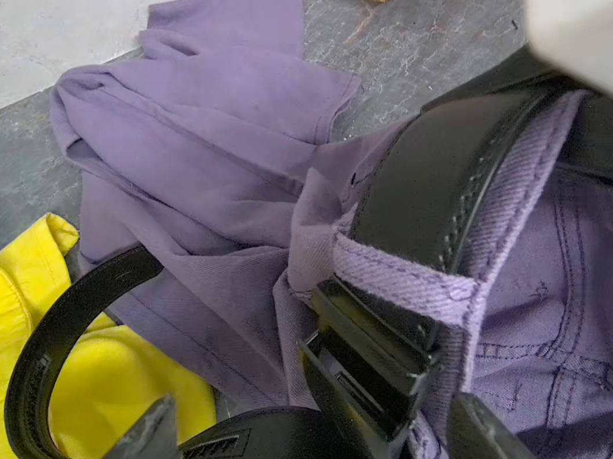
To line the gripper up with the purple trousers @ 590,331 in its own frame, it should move 12cm to the right and 4cm down.
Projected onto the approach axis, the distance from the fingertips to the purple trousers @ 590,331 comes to 7cm.
